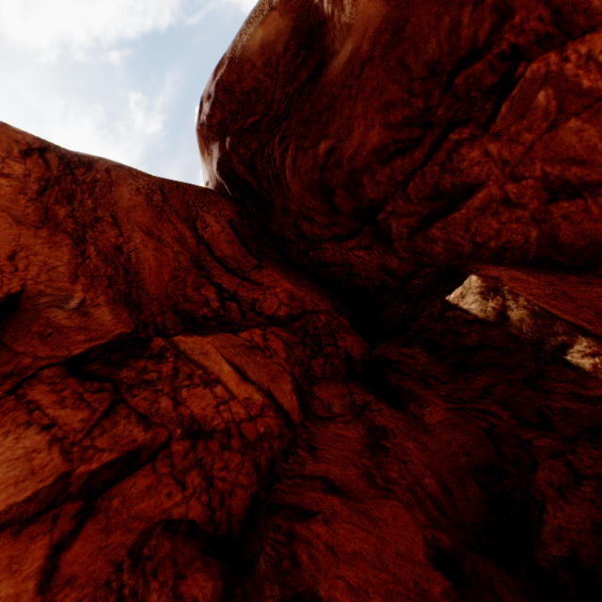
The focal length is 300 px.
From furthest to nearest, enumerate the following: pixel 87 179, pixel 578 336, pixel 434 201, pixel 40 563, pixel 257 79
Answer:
pixel 257 79
pixel 87 179
pixel 434 201
pixel 578 336
pixel 40 563

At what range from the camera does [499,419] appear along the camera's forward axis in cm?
511

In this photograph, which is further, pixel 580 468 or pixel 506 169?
pixel 506 169

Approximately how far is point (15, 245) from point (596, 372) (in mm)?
11102

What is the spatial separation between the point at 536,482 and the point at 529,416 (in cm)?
124

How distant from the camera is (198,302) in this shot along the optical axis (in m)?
7.19

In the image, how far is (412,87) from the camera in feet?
22.7

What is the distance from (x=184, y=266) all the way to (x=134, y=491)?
5421mm

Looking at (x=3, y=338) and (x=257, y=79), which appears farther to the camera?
(x=257, y=79)

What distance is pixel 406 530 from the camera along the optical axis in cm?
372

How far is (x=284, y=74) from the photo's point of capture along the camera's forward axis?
980cm

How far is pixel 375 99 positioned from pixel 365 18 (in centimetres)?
191

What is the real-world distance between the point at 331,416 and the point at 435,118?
23.0ft

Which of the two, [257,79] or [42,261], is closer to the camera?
[42,261]

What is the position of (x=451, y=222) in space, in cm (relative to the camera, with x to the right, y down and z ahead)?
(391, -204, 780)

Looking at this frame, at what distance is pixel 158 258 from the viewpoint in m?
7.62

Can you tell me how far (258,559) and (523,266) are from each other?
338 inches

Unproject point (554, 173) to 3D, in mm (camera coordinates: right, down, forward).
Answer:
(5352, -2691, 6355)

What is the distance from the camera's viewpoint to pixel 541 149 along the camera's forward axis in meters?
6.13

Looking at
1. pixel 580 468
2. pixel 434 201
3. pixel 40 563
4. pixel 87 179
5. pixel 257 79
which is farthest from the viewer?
pixel 257 79

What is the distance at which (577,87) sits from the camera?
548 cm

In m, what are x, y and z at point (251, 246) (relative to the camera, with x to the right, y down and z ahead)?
(-1.84, -2.02, 11.22)

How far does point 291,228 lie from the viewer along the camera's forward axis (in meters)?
11.0
